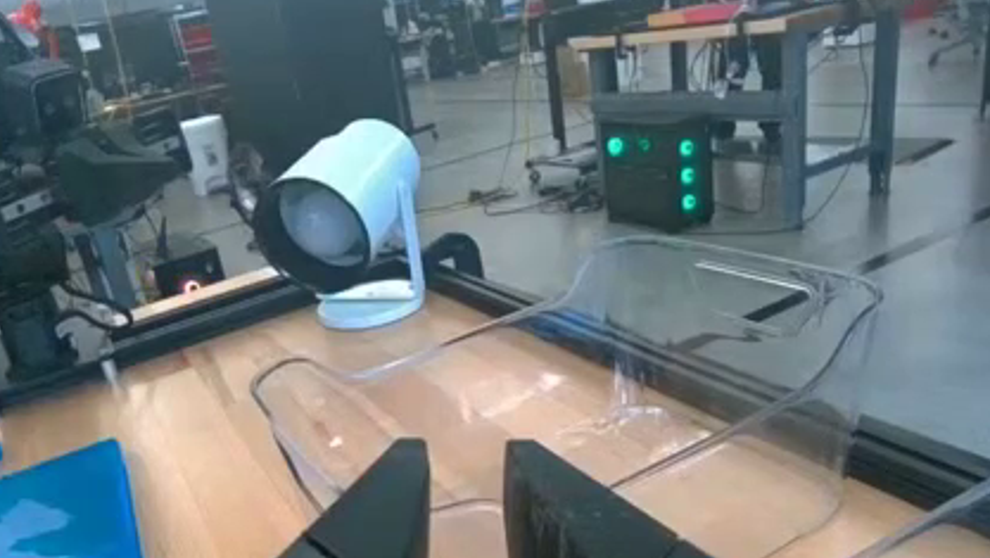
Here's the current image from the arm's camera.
Q1. Please state the horizontal and vertical adjustment that aligns the gripper's axis with the blue case at pixel (x=24, y=549).
A1. Left: 231 mm / down: 205 mm

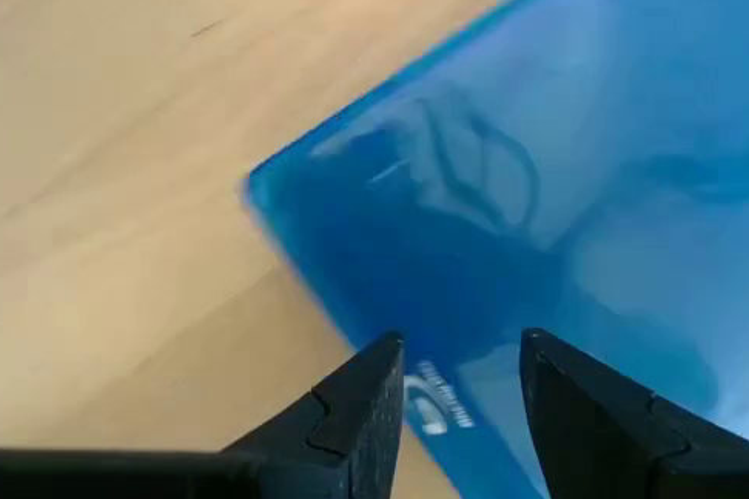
Q2. Please state the horizontal and vertical adjustment that aligns the gripper's axis with the blue case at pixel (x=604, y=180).
A2. Right: 41 mm / up: 32 mm

